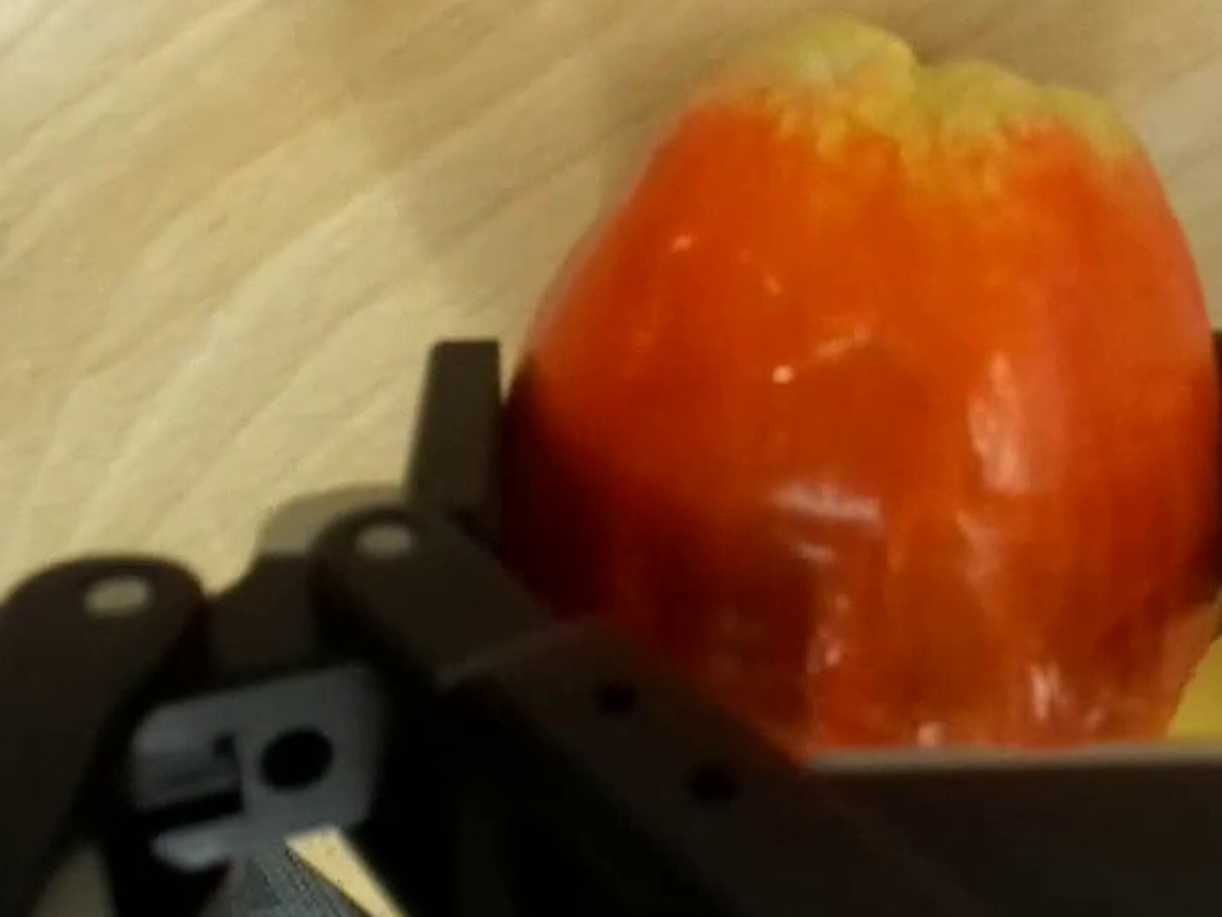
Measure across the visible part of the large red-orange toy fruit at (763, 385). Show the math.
Real span ≈ 6.5 cm
Opposite edges: (516, 385), (1216, 385)
Span in pixels = 1216 - 516 = 700 px
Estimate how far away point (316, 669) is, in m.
0.107
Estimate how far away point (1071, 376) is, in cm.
12.3
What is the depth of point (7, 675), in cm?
9.9
